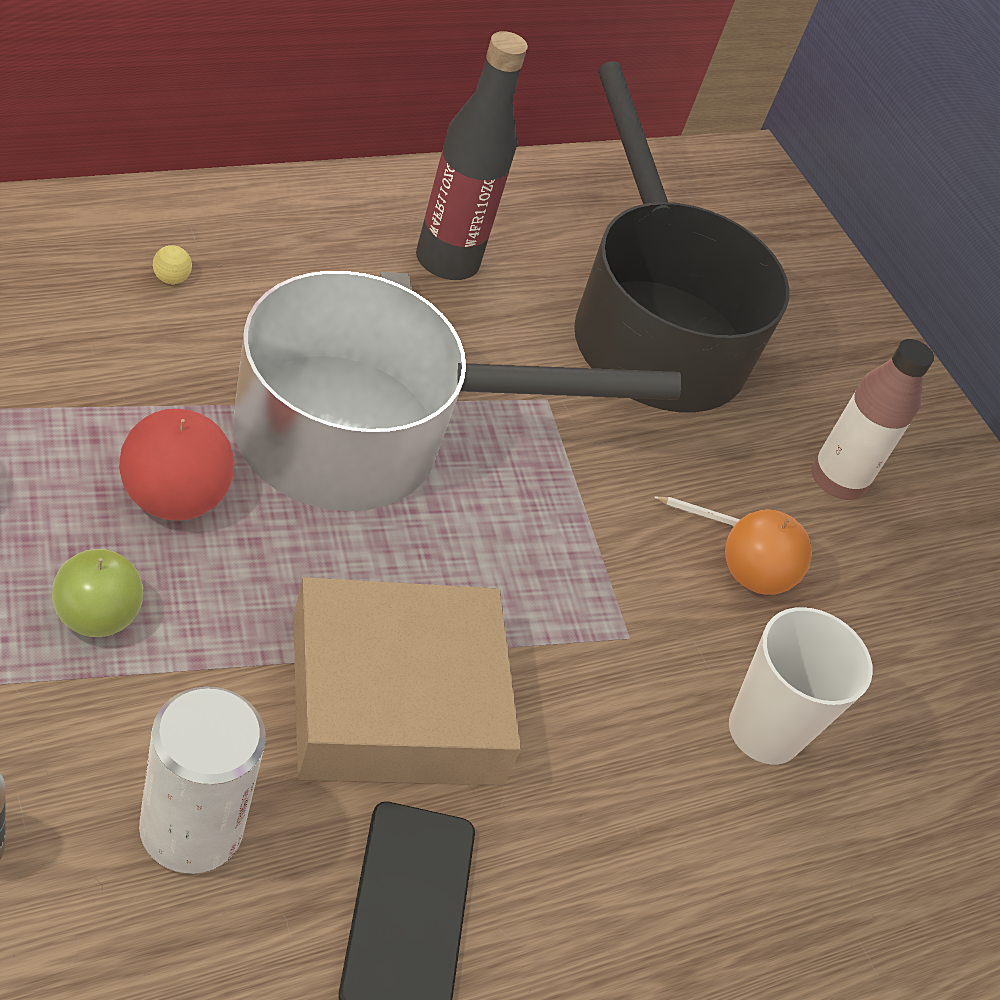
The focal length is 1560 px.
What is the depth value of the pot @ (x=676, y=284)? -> ~1.5 m
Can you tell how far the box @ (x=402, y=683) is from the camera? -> ~1.1 m
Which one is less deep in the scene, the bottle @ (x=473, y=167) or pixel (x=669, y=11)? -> The bottle @ (x=473, y=167)
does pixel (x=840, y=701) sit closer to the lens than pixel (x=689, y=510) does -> Yes
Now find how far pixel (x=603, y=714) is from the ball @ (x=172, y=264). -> ~0.5 m
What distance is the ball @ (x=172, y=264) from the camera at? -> ~1.3 m
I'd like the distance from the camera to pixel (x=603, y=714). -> ~1.1 m
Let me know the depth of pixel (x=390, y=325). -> ~1.3 m
